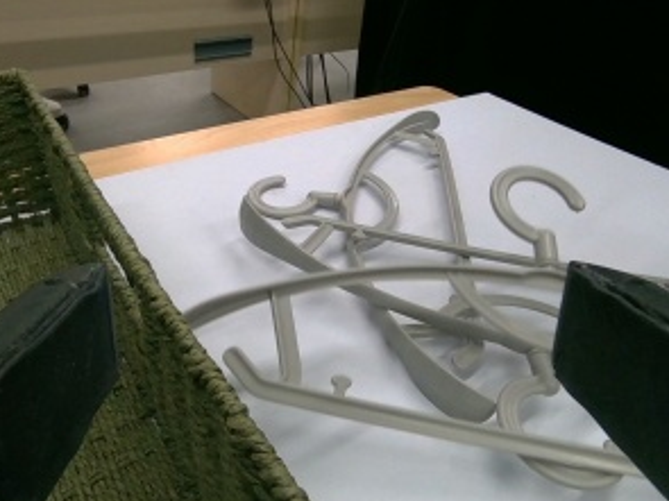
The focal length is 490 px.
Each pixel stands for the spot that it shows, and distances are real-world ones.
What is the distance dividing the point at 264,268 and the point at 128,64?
4.226ft

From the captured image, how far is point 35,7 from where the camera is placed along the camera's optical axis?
45.45 inches

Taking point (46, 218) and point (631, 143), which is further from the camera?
point (631, 143)

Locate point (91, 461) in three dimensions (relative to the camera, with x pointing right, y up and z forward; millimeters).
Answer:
(-116, -101, 224)

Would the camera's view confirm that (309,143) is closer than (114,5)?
Yes

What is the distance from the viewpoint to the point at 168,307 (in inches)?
6.18

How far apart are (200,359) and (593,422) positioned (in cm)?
25.4

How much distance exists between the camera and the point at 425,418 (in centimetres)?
26.0

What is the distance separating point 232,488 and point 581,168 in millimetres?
552

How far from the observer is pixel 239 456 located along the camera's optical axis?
128 mm

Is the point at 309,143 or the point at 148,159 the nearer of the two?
the point at 148,159

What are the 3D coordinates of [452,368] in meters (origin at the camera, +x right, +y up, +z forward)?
(0.072, -0.073, 0.311)

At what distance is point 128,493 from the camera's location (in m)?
0.22

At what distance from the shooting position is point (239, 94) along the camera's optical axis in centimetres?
202.7

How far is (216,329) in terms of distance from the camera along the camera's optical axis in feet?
1.02

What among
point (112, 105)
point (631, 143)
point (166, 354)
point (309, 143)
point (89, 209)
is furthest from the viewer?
point (112, 105)

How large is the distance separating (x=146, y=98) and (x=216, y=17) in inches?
26.78

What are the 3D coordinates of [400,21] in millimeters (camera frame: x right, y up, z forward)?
(182, 647, 1413)

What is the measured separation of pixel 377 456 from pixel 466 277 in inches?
6.18

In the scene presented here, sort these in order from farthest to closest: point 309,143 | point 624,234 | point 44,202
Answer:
1. point 309,143
2. point 624,234
3. point 44,202

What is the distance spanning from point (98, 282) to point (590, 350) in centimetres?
8.7

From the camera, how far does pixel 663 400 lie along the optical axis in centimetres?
7.6

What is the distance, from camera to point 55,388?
0.07 metres
